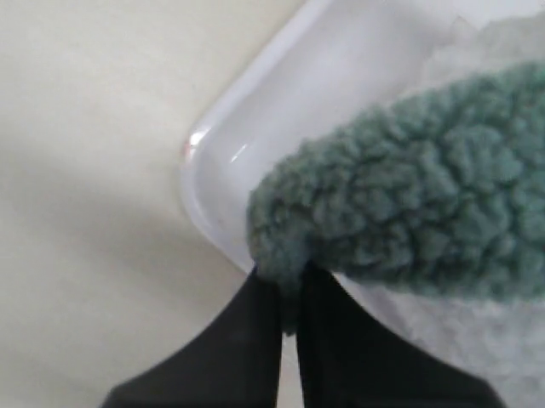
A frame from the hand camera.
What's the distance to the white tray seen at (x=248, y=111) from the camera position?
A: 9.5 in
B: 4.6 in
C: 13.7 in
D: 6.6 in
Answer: D
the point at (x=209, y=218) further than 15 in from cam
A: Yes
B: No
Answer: B
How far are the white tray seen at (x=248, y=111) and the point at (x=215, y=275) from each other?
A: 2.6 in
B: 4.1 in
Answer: A
